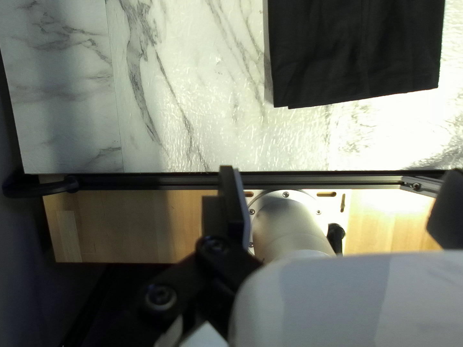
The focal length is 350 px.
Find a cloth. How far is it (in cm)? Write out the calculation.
Position in the image: (356, 47)
Edge pixels: (270, 54), (440, 54)
Span in the image = 440 - 270 = 170 px
Real span ~ 20.2 cm
Depth = focal length * real span / span in the image = 350 * 20.2 / 170 = 41.6 cm
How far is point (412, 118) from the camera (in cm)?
45.7
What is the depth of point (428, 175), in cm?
48.0
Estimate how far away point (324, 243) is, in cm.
37.7
